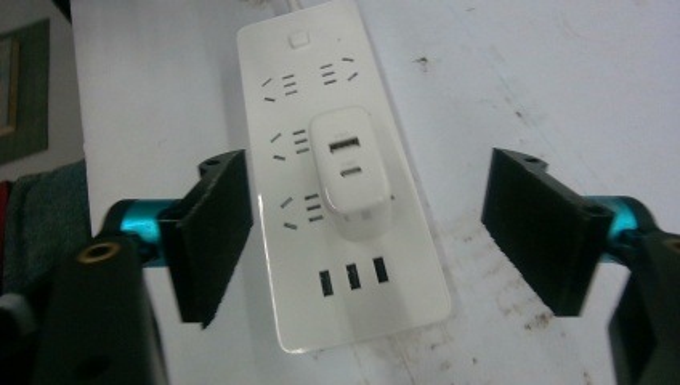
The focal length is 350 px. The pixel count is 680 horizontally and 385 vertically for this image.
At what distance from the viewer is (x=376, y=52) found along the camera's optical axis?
25.7cm

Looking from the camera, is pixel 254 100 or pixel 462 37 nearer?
pixel 254 100

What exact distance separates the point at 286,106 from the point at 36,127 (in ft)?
4.53

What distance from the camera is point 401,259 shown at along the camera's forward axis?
0.568 ft

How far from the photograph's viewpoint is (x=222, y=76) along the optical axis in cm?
27.0

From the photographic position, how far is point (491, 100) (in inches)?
9.06

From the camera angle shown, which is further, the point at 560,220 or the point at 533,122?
the point at 533,122

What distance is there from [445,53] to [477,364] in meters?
0.20

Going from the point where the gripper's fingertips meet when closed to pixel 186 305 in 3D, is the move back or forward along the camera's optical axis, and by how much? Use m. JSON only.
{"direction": "back", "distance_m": 0.033}

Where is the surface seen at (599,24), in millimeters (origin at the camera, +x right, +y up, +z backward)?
(179, 115, -239)

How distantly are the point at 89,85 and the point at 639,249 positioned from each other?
36.1cm

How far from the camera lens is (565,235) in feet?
0.26

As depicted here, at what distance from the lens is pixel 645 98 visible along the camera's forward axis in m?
0.22

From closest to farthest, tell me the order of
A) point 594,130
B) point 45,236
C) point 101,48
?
point 594,130 → point 101,48 → point 45,236

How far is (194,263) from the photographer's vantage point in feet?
0.26

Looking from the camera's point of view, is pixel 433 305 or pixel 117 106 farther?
pixel 117 106

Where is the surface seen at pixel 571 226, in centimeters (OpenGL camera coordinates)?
(5.2, -0.8, -7.7)

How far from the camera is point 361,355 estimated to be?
7.39 inches

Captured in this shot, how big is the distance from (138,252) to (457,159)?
7.50 inches

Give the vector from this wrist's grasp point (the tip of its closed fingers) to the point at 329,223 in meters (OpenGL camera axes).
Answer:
(-0.014, -0.010, -0.073)

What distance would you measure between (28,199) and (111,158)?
6.27 inches

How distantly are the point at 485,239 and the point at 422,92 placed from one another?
107mm

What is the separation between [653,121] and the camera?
8.26 inches

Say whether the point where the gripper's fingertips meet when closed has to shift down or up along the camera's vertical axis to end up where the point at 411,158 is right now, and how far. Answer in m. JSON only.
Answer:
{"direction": "up", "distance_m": 0.028}

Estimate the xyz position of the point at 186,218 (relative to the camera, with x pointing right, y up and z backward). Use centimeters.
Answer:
(-3.3, -0.6, -7.6)

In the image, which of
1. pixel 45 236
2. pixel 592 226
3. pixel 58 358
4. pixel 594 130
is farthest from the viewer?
pixel 45 236

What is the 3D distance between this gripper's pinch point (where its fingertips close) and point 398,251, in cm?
6.9
